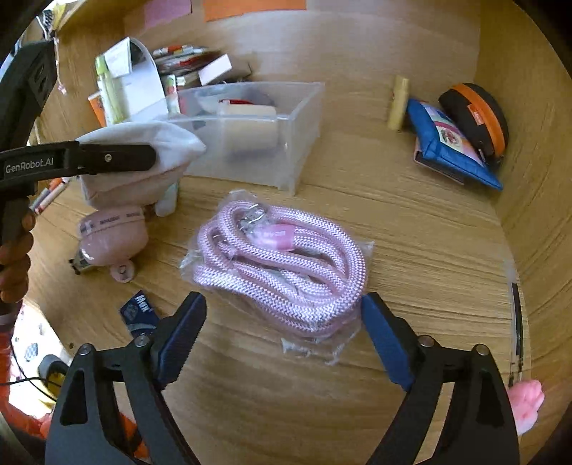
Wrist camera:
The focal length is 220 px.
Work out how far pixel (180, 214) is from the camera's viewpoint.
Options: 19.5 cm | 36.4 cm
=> 19.5 cm
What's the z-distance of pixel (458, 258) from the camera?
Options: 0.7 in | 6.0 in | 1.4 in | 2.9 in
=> 6.0 in
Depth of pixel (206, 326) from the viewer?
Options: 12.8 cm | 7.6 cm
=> 12.8 cm
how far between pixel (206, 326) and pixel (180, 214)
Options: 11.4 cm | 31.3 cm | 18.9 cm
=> 11.4 cm
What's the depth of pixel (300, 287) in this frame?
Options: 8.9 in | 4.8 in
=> 4.8 in
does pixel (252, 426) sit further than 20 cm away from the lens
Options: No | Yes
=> No
